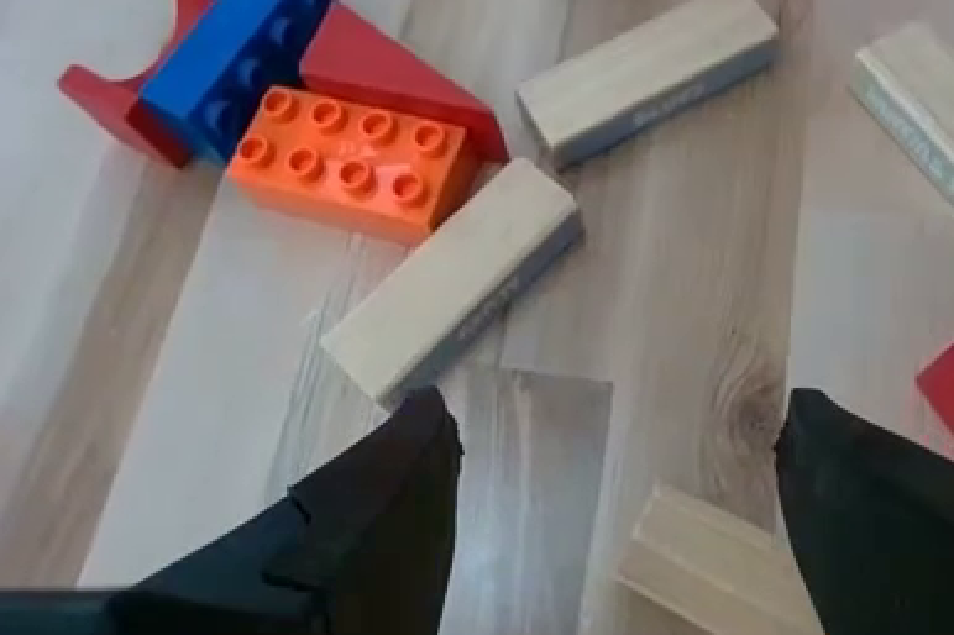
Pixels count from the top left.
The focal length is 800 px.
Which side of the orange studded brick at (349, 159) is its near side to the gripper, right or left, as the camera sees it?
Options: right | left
right
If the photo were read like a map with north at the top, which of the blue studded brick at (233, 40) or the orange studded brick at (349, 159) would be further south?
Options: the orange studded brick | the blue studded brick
the orange studded brick
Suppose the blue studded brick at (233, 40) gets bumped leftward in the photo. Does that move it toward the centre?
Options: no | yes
no
